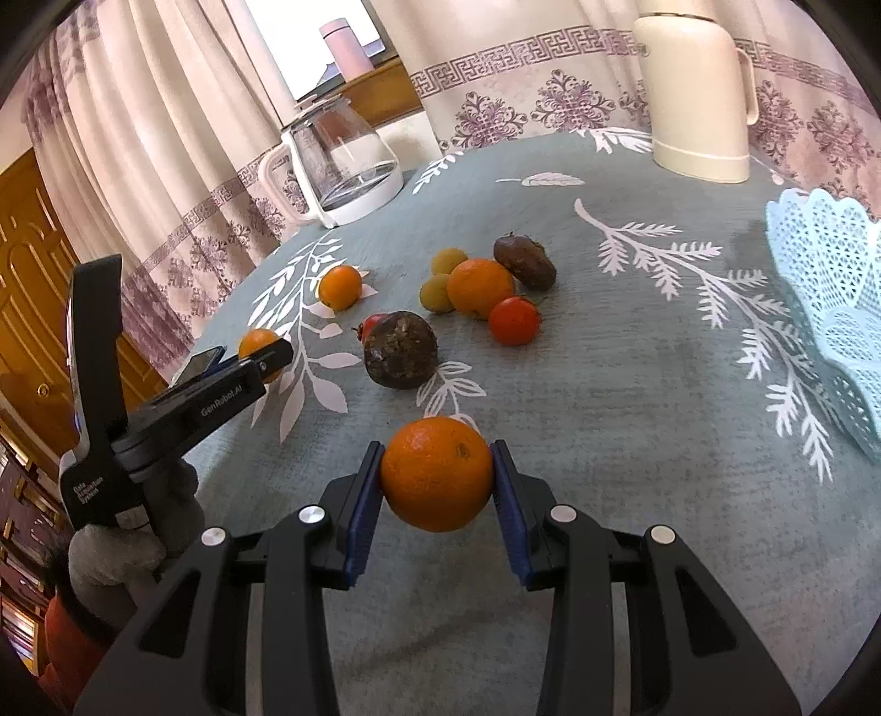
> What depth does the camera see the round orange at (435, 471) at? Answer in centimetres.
approximately 9.9 cm
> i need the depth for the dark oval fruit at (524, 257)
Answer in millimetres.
approximately 186 mm
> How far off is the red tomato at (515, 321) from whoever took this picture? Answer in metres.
approximately 0.171 m
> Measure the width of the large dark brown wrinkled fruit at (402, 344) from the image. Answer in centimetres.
approximately 4.0 cm
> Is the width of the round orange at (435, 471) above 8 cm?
no
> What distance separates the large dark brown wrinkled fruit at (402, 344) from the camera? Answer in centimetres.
approximately 17.8 cm
